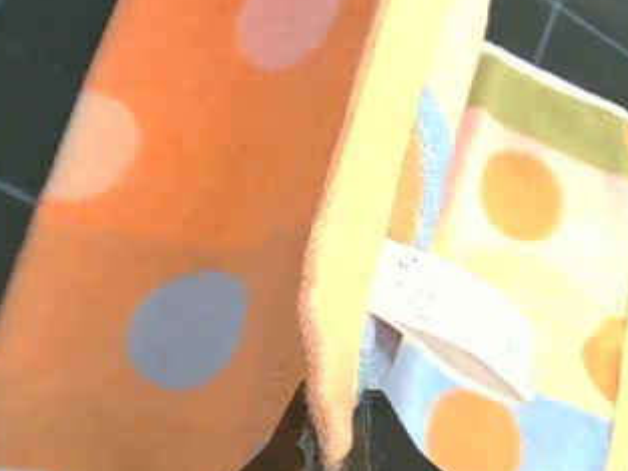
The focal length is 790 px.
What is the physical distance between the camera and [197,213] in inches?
10.70

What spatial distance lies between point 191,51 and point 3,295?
0.11 metres

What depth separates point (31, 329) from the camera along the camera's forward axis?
0.27 metres

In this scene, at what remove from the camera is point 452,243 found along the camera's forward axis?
341 mm

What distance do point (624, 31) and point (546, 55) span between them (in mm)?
55

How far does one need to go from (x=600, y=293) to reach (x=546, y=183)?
0.188ft

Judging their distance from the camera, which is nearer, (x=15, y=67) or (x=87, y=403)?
(x=87, y=403)

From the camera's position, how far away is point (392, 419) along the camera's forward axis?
0.12 metres

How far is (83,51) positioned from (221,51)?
2.54 inches

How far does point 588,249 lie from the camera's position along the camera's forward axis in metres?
0.36

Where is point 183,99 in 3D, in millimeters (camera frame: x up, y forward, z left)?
(48, 290, 46)

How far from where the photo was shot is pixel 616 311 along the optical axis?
1.183 feet

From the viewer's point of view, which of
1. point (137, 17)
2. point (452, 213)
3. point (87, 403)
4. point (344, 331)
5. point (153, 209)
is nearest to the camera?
point (344, 331)

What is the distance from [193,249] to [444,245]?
0.396 ft

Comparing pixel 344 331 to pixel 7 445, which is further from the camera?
pixel 7 445

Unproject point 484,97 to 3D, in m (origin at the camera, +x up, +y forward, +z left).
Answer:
(0.063, 0.365, -0.078)

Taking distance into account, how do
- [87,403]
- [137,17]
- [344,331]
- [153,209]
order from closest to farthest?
[344,331]
[87,403]
[153,209]
[137,17]

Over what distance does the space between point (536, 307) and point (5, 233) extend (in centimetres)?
22.1

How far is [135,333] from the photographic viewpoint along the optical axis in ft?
0.85

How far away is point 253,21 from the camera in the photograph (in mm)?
293

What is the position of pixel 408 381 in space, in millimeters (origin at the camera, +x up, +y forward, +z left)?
(-60, 317, -39)

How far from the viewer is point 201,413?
241 millimetres

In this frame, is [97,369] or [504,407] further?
[504,407]
